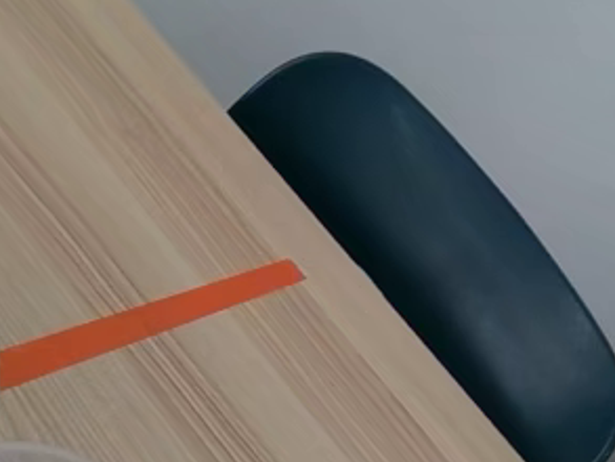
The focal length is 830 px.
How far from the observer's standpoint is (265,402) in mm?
483

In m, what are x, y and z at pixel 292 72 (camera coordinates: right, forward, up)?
(-0.011, 0.750, 0.138)

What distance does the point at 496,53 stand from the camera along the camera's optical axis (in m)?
1.278

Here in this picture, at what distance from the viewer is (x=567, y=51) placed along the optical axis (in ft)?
4.166

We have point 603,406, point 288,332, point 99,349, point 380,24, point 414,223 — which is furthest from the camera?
point 380,24

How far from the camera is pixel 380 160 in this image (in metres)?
0.715

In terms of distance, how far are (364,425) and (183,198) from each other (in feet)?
0.646

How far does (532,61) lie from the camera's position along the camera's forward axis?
1282 millimetres

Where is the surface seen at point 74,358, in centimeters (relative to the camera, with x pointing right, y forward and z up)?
(-11.7, 42.9, -6.5)

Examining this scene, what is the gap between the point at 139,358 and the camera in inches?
17.87

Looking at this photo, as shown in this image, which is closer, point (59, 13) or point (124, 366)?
point (124, 366)

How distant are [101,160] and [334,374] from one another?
205mm

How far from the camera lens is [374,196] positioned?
71.1 cm

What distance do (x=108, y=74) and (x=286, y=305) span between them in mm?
221

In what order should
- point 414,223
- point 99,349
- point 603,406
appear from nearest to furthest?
point 99,349 → point 603,406 → point 414,223

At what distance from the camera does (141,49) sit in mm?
683

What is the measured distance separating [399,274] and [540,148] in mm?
767

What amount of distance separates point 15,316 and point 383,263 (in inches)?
13.65

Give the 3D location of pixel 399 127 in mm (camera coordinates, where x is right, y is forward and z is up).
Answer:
(82, 725, 89)

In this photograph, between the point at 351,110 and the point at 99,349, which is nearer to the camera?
the point at 99,349

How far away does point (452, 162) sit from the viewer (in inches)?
28.32

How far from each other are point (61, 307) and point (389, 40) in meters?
0.924

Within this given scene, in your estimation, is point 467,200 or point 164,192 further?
point 467,200
